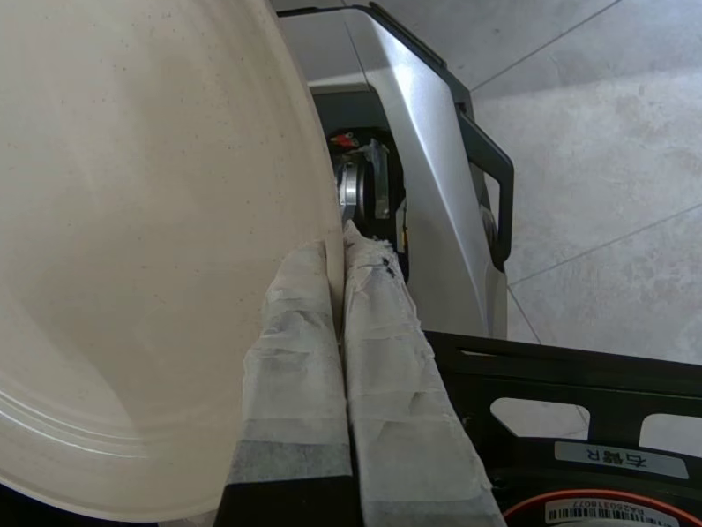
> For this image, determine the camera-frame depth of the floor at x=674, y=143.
896 mm
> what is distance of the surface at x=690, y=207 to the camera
926 mm
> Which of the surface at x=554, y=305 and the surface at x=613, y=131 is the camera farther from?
the surface at x=554, y=305
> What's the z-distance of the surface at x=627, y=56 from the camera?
867 mm
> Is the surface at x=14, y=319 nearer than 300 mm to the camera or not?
yes
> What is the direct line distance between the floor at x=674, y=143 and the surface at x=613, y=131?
85 mm
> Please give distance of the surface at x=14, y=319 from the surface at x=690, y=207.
980 mm
